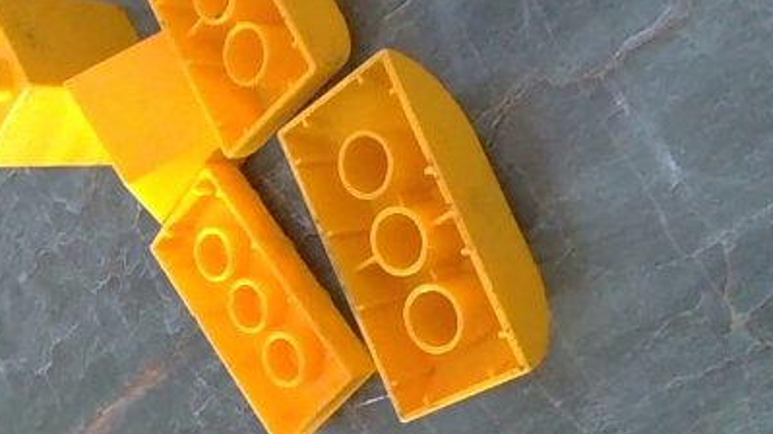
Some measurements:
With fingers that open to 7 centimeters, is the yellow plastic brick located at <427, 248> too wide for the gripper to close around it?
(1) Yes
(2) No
(2) No
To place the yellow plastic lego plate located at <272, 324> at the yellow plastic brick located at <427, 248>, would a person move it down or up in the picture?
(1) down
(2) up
(2) up
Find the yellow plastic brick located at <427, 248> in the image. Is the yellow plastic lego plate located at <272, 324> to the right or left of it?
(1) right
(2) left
(2) left
